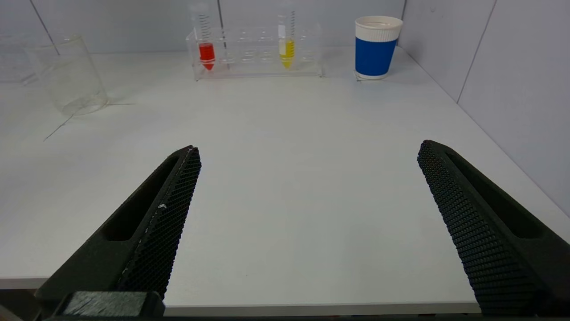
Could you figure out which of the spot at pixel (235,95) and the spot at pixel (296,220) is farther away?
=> the spot at pixel (235,95)
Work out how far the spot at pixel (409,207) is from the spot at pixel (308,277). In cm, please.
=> 12.3 centimeters
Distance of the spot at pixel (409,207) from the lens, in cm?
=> 28.0 centimeters
